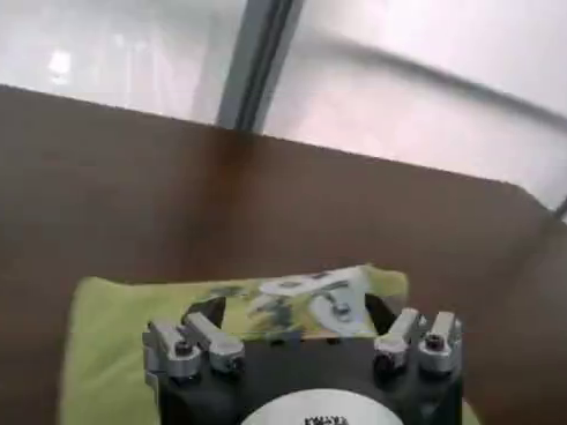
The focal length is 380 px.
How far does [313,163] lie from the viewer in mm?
568

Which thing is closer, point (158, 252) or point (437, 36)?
point (158, 252)

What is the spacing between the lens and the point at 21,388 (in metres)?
0.24

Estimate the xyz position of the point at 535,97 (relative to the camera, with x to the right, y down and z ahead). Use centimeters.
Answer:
(57.9, -26.4, 87.5)

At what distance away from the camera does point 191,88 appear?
0.70 meters

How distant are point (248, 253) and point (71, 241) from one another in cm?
16.4

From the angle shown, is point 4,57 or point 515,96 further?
point 515,96

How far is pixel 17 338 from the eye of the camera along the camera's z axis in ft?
0.85

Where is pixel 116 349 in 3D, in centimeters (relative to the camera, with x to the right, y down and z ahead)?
(-12.1, 9.9, 27.2)

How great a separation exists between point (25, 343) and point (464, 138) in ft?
3.06

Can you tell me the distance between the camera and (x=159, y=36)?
24.80 inches

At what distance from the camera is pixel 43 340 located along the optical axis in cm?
26.3

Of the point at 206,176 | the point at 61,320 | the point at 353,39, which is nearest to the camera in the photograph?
the point at 61,320

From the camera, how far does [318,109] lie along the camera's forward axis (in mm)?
794

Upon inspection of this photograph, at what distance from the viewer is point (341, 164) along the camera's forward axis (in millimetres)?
588

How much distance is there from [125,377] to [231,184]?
265 mm

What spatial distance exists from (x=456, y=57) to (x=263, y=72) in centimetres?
40.7
